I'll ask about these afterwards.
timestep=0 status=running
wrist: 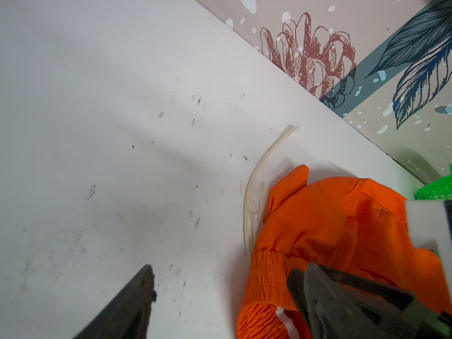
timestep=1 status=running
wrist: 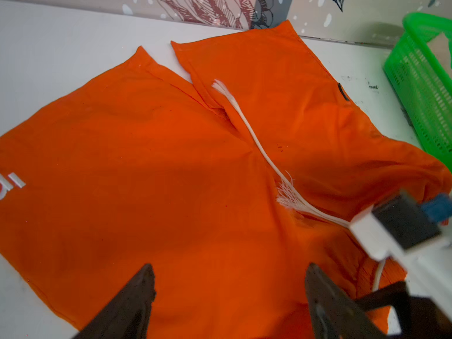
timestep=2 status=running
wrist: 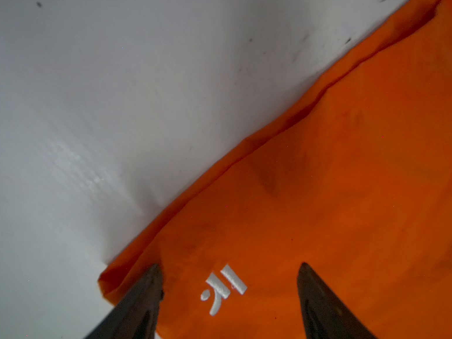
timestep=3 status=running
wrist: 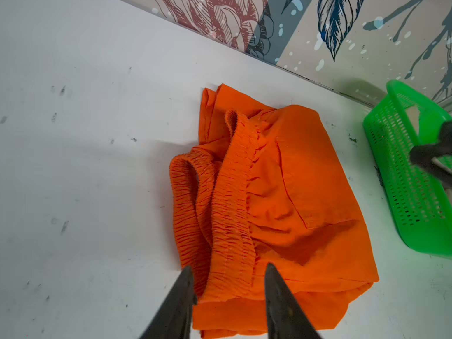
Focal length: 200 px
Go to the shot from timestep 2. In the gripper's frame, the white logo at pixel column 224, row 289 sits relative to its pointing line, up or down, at 4 cm down.
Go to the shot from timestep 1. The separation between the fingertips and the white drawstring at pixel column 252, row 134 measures 24 cm.
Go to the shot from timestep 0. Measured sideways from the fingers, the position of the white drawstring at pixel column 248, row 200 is 3 cm right.
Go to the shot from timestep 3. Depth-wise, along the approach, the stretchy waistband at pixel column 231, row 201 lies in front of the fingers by 12 cm.
